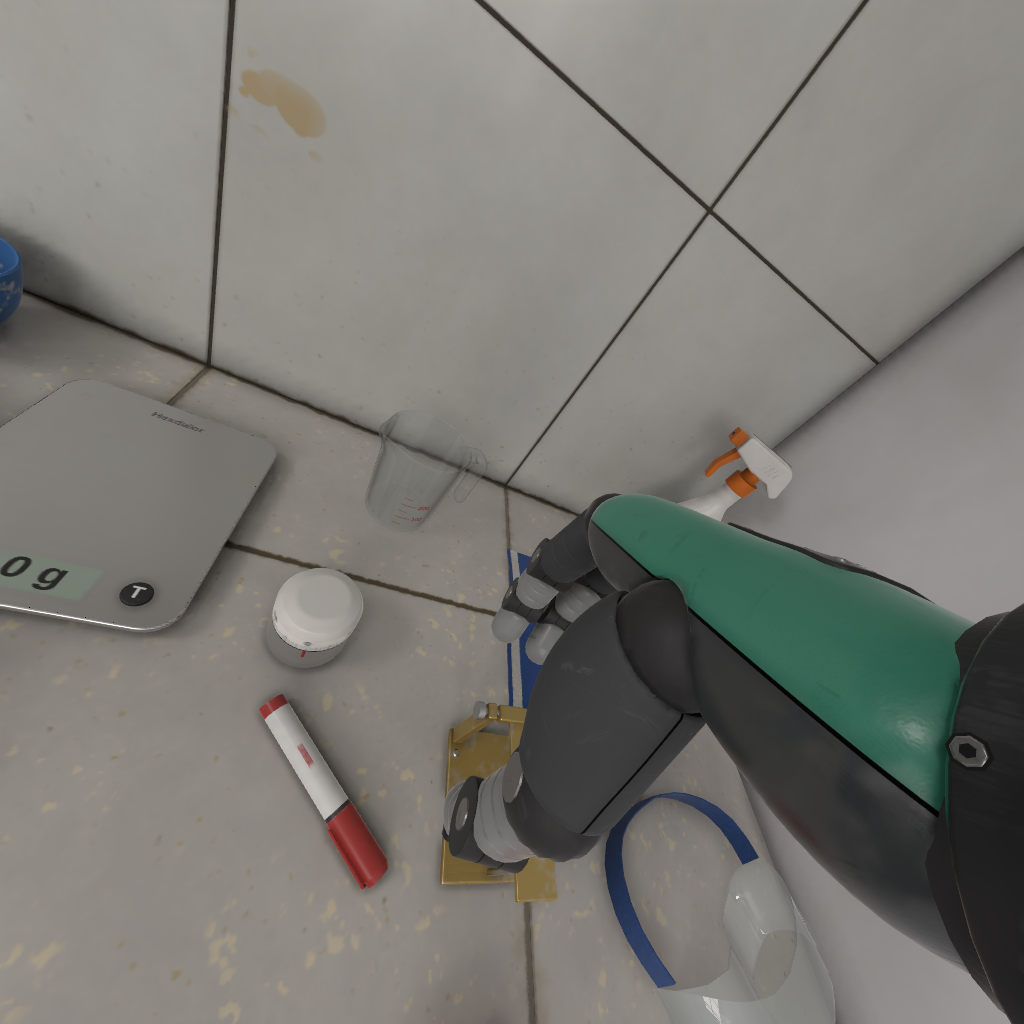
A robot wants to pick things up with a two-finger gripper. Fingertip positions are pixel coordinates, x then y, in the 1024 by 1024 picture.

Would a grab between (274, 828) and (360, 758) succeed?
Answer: Yes

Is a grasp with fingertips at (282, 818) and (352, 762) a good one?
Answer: Yes

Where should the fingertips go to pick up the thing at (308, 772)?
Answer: [[291, 811], [344, 765]]

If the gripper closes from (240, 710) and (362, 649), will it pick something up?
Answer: No

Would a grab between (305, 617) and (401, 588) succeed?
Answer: No

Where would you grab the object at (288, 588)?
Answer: [[259, 602], [365, 634]]

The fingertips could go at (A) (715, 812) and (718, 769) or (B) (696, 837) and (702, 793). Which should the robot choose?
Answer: B

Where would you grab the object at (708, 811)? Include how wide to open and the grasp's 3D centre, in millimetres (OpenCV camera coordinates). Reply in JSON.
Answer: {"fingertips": [[696, 840], [698, 788]], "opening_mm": 51, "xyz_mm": [190, 309, 414]}

